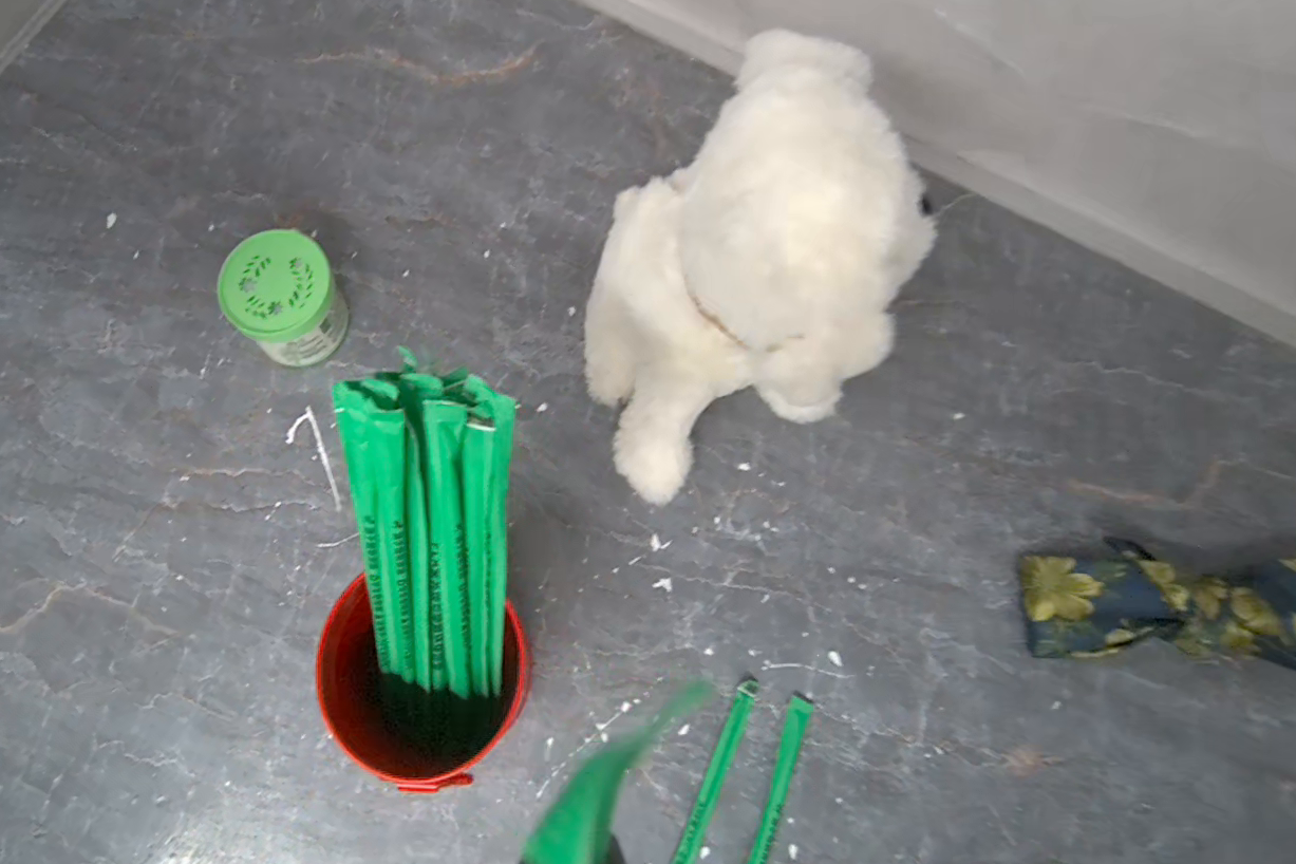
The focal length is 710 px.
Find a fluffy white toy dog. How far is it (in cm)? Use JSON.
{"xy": [756, 263], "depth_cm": 29.2}
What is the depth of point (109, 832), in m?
0.399
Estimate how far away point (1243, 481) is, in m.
0.470
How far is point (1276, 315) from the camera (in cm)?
50.1
